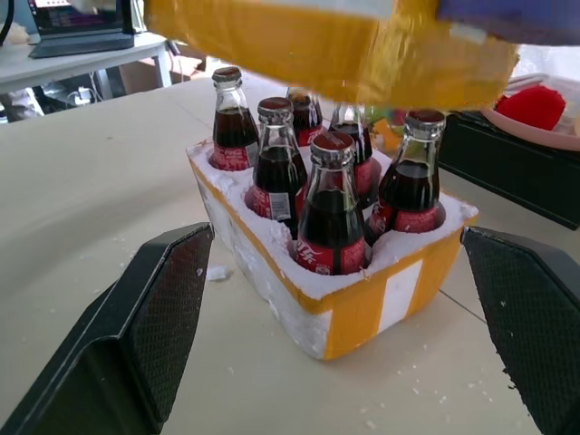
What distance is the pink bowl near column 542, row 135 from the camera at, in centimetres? 39.3
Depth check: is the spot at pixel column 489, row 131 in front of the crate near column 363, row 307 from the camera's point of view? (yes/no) No.
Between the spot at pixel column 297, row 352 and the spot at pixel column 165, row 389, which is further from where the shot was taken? spot at pixel column 297, row 352
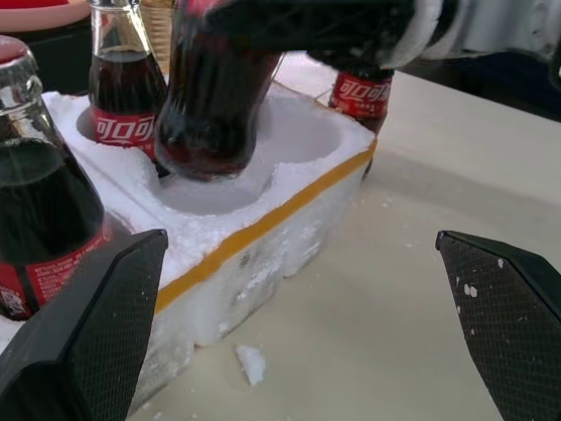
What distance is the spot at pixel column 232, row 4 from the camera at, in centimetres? 14.3
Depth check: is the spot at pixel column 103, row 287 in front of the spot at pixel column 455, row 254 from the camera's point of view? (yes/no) Yes.
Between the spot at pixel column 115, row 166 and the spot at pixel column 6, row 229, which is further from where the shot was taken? spot at pixel column 115, row 166
